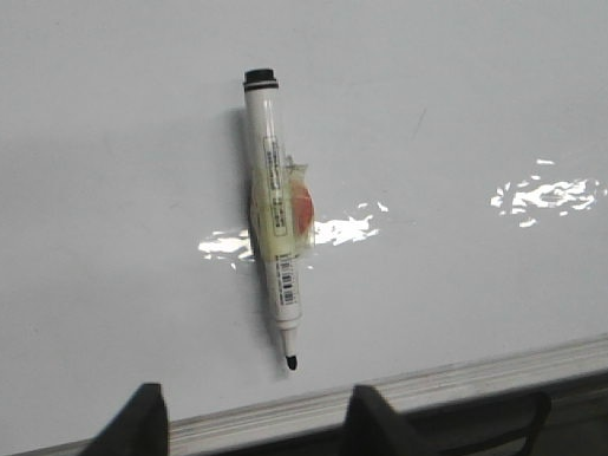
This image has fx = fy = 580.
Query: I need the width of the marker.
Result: 0.020m
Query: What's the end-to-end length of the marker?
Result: 0.123m
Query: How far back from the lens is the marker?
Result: 0.259m
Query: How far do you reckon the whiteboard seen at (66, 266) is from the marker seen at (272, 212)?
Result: 0.100m
